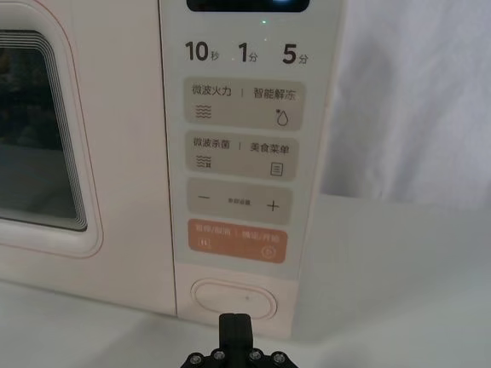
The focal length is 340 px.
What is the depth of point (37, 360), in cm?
22.4
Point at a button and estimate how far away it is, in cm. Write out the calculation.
Location: (221, 297)
Opposite edges: (192, 292), (276, 306)
Size in pixels = sqrt((276 - 192)^2 + (306 - 292)^2) = 85 px
Physical size: about 5.6 cm
Distance = focal length * physical size / size in pixels = 340 * 5.6 / 85 = 22.4 cm
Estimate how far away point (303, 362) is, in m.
0.227
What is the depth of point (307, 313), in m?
0.267
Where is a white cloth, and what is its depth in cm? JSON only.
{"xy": [410, 134], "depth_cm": 46.5}
